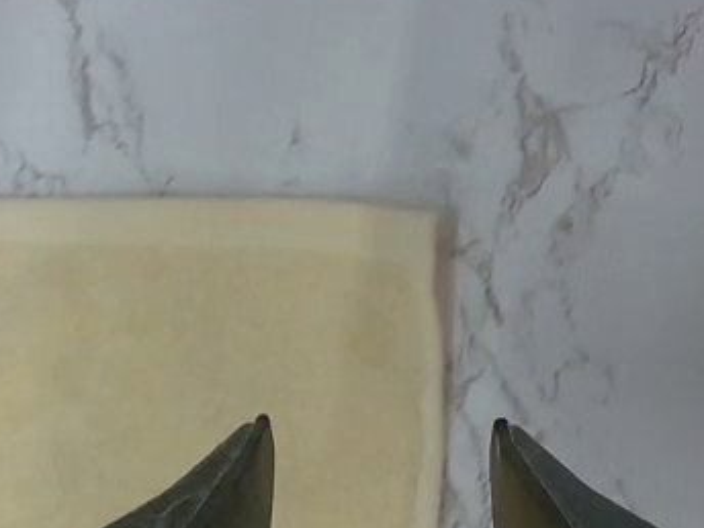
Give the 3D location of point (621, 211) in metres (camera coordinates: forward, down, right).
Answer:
(0.199, -0.013, 0.067)

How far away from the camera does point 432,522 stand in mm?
211

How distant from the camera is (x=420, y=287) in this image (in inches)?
8.59

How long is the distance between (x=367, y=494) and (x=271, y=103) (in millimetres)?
117

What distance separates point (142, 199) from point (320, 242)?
64 millimetres

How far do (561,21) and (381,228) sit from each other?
2.80 inches

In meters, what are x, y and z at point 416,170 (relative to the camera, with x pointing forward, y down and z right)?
(0.222, -0.025, 0.018)

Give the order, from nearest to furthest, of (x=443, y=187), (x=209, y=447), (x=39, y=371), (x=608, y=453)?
(x=608, y=453), (x=443, y=187), (x=209, y=447), (x=39, y=371)

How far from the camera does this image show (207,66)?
25.2 centimetres

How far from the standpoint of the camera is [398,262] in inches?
8.72

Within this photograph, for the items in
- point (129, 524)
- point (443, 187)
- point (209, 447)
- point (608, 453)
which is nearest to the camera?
point (129, 524)

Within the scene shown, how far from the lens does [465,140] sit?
0.710ft

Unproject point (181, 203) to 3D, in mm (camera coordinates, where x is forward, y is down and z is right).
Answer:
(251, -18, -52)

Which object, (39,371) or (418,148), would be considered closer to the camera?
(418,148)

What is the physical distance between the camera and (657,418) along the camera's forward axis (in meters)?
0.19

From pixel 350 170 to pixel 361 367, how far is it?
0.182 feet

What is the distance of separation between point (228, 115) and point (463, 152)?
75 mm

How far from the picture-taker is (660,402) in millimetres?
191

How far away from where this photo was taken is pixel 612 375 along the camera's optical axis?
0.643 feet

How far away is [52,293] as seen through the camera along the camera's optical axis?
0.27 meters

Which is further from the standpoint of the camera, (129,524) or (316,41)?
(316,41)

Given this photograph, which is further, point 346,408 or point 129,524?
point 346,408

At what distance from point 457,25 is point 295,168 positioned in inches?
2.37
